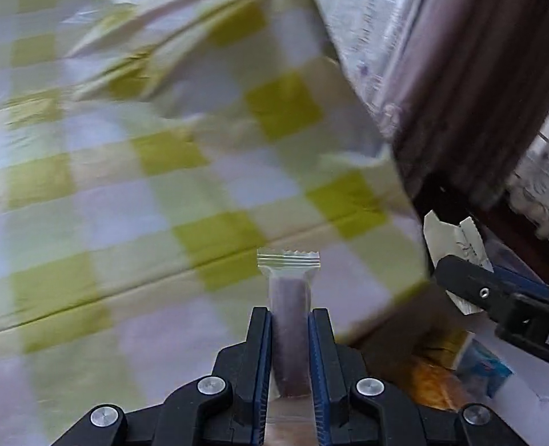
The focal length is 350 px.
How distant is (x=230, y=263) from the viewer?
0.221 m

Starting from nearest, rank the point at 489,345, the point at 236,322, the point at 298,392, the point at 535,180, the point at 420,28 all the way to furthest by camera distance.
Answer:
the point at 298,392 < the point at 236,322 < the point at 489,345 < the point at 420,28 < the point at 535,180

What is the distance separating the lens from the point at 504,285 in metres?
0.131

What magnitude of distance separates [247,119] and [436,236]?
0.201m

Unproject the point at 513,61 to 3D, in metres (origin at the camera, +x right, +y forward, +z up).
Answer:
(0.961, 1.077, 0.659)

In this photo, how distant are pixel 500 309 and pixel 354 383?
0.088m

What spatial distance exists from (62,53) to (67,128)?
0.139m

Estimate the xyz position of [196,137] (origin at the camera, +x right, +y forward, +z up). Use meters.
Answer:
(-0.069, 0.300, 0.075)

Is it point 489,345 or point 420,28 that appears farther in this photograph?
point 420,28

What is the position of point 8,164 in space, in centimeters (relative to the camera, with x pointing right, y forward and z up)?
(-21.8, 22.5, 4.8)

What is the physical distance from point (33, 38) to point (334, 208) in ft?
1.338

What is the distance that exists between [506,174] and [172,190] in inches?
60.15

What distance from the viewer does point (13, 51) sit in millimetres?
295

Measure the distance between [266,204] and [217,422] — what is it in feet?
0.684

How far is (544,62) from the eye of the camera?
982 millimetres

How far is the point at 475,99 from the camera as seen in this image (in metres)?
1.113

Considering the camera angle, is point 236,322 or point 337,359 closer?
point 337,359

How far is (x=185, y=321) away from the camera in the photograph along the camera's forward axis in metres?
0.184

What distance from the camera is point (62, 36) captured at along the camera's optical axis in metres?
0.331

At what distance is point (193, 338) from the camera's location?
178 mm

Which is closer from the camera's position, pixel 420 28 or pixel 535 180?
pixel 420 28

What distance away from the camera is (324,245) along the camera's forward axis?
9.95 inches

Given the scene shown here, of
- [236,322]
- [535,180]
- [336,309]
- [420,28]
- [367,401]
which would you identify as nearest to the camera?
[367,401]
